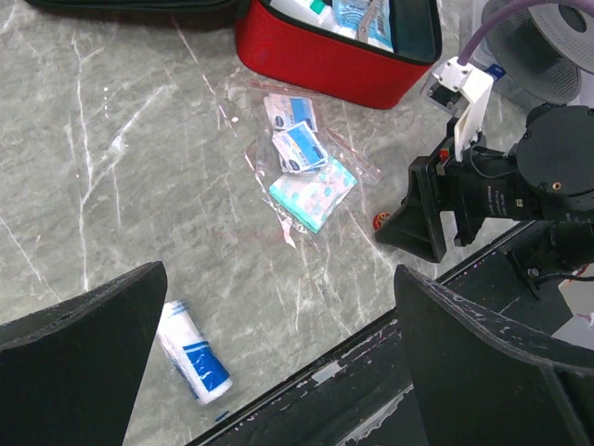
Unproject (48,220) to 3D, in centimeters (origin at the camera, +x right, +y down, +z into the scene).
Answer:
(-20.6, -0.2, 32.9)

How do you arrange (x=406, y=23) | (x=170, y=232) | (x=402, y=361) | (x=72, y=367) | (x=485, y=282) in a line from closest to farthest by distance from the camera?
(x=72, y=367)
(x=170, y=232)
(x=402, y=361)
(x=485, y=282)
(x=406, y=23)

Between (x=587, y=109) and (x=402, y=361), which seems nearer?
(x=587, y=109)

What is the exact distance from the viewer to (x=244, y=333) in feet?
1.179

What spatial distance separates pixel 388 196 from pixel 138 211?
0.902 ft

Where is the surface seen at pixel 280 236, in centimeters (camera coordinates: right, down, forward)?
(-1.6, 1.4, 40.4)

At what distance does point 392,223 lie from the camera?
0.400 metres

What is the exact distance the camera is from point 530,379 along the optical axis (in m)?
0.064

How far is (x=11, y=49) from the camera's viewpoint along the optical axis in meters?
0.364

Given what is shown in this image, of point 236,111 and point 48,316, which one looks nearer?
point 48,316

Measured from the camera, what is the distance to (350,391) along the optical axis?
37.7 cm

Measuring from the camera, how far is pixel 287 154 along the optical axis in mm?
421

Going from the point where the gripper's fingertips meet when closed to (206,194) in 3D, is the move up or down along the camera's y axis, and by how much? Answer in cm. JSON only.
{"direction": "up", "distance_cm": 4.6}

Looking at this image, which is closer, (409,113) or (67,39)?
(67,39)

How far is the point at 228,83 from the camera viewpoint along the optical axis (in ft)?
1.447

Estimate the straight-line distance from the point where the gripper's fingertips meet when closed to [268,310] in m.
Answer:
0.235

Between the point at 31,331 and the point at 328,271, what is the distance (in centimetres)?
34.1

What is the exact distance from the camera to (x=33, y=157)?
13.43 inches

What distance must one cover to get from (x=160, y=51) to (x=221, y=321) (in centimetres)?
28.7

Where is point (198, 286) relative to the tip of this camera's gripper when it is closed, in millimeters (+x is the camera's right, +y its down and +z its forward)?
(-82, 38, 209)

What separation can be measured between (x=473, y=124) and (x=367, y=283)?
0.186 metres

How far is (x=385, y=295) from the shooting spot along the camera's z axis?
0.427 m

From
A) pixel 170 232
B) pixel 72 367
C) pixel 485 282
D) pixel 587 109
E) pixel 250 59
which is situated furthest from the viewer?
pixel 485 282

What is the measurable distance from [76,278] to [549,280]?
537 millimetres

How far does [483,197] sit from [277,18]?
0.836 feet

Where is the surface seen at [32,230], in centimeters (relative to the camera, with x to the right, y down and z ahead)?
(-21.6, 0.6, 32.2)

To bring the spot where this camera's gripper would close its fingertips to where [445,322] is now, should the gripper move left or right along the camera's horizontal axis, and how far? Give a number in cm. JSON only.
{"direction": "right", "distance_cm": 4.4}
